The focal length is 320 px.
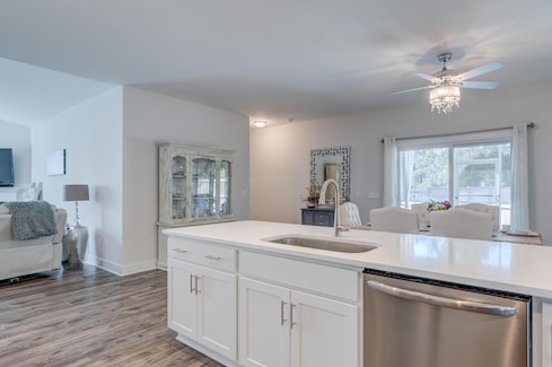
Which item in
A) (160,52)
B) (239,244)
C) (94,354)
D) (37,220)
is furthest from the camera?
(37,220)

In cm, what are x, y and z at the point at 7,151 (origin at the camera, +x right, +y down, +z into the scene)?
(-625, -72, 789)

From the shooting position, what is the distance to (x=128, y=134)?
463 centimetres

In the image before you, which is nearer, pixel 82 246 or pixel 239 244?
pixel 239 244

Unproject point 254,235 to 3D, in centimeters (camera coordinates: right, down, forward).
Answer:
(-14, 37, 224)

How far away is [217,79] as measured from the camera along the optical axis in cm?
424

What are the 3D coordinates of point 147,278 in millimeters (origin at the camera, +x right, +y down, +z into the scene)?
(-1725, 1290, 4384)

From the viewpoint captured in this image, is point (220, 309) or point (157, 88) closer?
point (220, 309)

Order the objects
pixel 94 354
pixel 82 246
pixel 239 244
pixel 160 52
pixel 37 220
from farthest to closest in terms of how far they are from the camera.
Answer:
pixel 82 246, pixel 37 220, pixel 160 52, pixel 94 354, pixel 239 244

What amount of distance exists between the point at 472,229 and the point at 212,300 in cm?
222

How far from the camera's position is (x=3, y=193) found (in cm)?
784

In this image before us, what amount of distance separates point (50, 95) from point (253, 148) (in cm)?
386

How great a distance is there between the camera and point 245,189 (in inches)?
249

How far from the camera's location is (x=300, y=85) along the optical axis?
14.4ft

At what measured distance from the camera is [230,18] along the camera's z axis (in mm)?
2712

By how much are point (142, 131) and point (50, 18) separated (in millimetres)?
2077

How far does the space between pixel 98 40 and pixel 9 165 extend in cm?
657

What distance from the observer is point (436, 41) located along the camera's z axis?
2964 mm

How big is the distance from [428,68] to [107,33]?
3.39 m

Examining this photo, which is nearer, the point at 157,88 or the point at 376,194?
the point at 157,88

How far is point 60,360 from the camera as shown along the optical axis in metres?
2.36

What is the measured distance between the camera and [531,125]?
4132 mm

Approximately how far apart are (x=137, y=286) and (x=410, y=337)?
3628 mm
